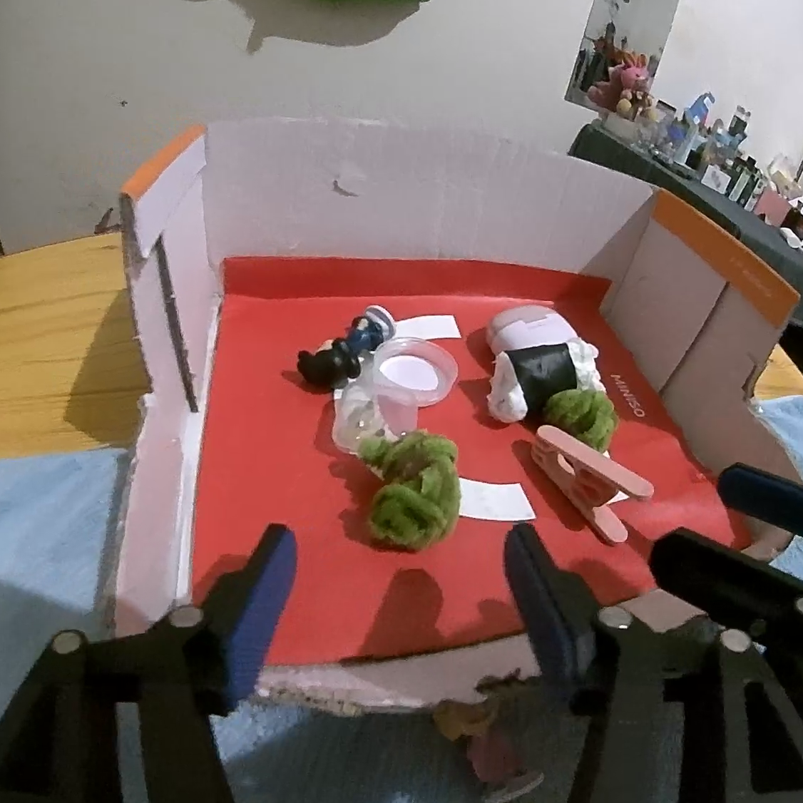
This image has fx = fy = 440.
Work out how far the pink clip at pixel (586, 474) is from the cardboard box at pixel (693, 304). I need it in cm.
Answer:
About 14.1 cm
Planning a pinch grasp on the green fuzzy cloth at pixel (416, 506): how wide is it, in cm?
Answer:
About 3.0 cm
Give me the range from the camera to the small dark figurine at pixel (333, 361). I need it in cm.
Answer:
About 19.6 cm
